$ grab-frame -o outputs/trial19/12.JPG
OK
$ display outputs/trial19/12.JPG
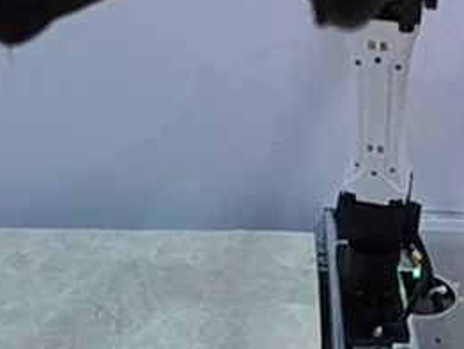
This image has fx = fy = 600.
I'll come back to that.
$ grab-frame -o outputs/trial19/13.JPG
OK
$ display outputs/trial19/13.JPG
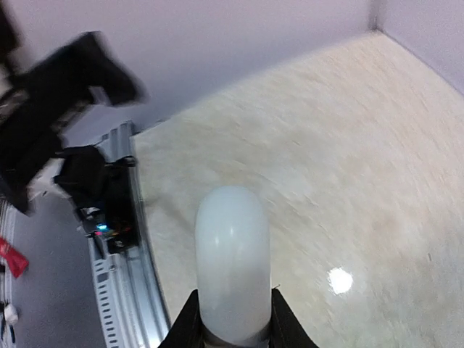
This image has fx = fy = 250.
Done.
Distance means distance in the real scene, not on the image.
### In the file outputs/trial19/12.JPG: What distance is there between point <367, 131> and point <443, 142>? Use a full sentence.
The Euclidean distance from point <367, 131> to point <443, 142> measures 340 mm.

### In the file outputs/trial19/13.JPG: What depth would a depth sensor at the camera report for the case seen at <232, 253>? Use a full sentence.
The picture puts the case seen at <232, 253> at a depth of 63 mm.

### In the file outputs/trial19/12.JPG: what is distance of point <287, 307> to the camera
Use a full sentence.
The picture puts point <287, 307> at a depth of 662 mm.

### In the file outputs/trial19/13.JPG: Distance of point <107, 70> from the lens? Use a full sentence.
The camera depth at point <107, 70> is 130 mm.

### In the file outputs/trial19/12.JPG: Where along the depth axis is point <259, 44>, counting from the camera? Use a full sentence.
Along the camera's viewing axis, point <259, 44> is 797 mm out.

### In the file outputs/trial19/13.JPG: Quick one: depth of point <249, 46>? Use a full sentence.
Measured from the camera, point <249, 46> is 515 mm away.

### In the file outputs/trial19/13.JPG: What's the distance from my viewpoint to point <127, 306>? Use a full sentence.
Seen from the camera, point <127, 306> lies at a depth of 336 mm.

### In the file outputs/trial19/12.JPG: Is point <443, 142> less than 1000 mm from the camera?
Yes.

